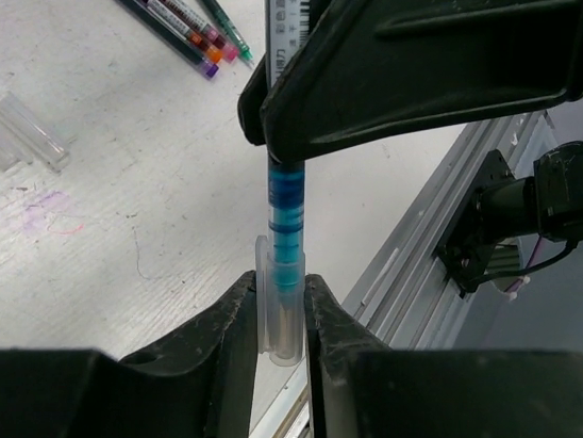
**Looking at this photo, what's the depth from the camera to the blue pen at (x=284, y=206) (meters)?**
0.109 m

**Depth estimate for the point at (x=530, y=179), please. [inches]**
17.0 in

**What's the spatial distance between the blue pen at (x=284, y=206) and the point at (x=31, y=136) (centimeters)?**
18.7 cm

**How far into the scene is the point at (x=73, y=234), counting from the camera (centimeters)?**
23.2 cm

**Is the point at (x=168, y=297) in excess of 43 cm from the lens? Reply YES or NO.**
NO

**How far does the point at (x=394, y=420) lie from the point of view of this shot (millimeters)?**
30 mm

